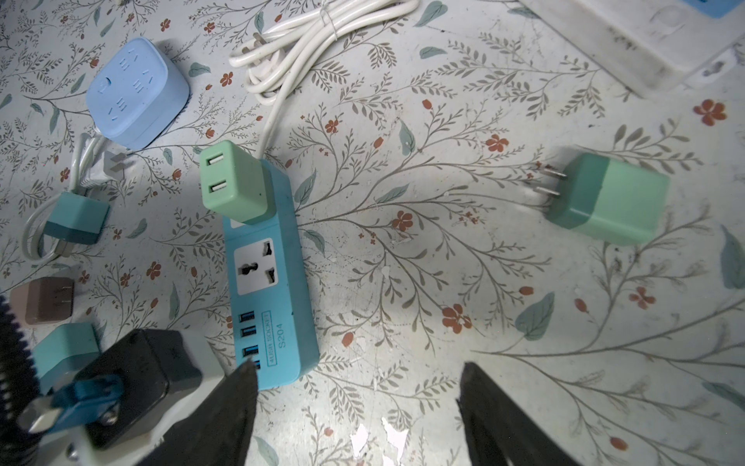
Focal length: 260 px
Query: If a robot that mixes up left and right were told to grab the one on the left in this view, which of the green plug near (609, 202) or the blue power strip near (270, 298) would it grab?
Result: The green plug
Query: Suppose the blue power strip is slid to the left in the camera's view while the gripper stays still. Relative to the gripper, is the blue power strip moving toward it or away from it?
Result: Away from it
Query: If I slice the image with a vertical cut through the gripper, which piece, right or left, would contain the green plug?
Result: Right
